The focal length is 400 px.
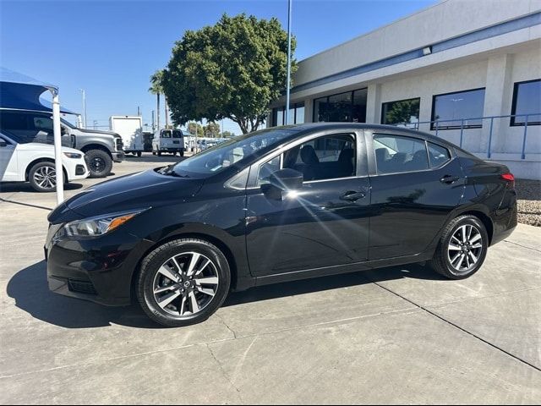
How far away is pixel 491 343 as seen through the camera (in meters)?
3.02

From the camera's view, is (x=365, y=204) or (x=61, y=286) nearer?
(x=61, y=286)

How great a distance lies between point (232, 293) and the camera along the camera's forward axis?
3.88 m

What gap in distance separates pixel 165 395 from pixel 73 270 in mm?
1233

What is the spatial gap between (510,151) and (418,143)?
32.9 ft

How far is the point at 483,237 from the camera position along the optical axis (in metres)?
4.36

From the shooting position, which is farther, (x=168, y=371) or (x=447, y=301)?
(x=447, y=301)

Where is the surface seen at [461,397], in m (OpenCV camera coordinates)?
(1.14, 1.16, 2.39)

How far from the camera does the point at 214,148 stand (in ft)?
14.4

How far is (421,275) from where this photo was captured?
446cm

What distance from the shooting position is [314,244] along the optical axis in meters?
3.49

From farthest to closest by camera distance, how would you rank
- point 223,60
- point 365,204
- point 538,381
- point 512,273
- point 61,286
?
point 223,60, point 512,273, point 365,204, point 61,286, point 538,381

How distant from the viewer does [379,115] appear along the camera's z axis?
18.2 metres

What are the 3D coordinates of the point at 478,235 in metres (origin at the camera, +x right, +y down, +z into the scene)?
(2.24, 0.35, 4.31)

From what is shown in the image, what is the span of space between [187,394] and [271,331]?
0.93 m

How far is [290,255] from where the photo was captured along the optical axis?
11.2ft

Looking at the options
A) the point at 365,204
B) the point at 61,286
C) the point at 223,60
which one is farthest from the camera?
the point at 223,60

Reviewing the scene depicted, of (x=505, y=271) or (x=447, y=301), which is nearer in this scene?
(x=447, y=301)

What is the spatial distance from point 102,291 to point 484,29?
43.3 feet

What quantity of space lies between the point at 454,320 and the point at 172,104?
82.3ft

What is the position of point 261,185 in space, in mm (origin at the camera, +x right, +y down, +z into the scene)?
(-74, -145, 3344)

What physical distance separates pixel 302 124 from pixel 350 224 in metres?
1.12

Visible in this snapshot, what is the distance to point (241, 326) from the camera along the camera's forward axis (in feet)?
10.6
